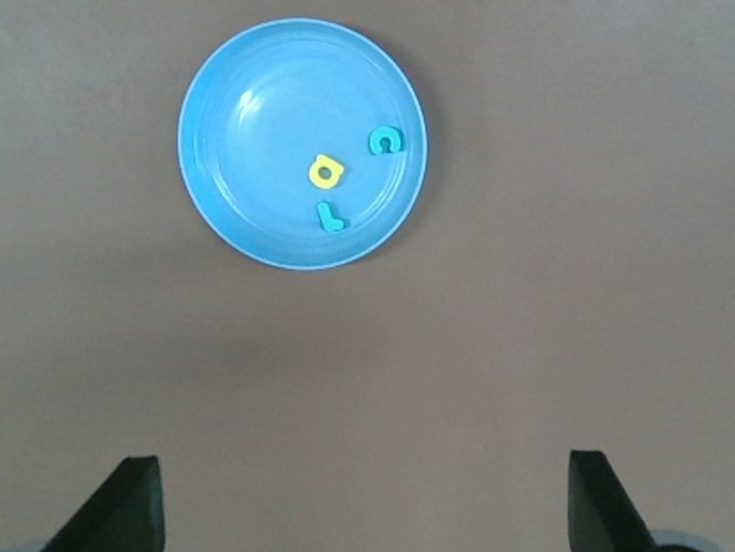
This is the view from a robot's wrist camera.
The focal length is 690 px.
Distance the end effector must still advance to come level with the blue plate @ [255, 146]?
Approximately 40.7 centimetres.
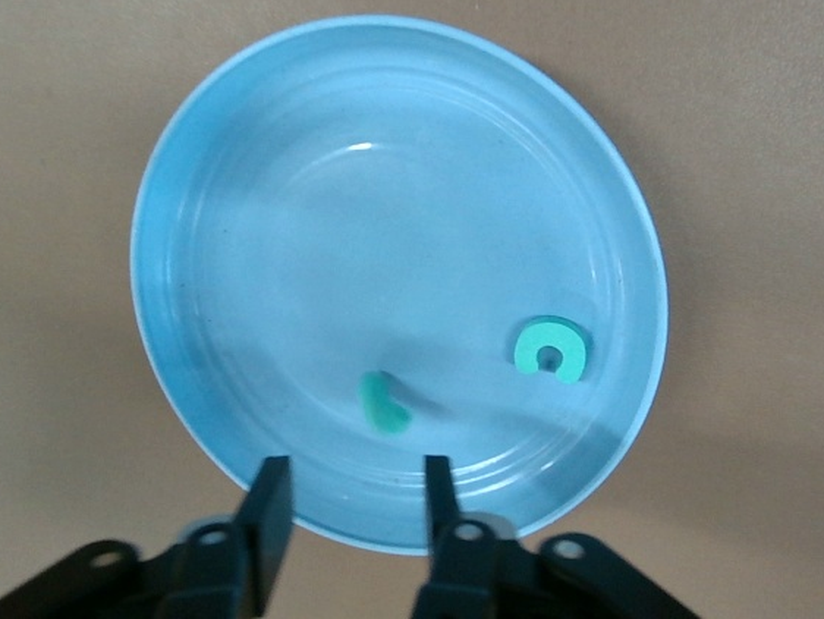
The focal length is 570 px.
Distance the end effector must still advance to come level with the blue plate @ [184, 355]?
Approximately 7.6 centimetres.
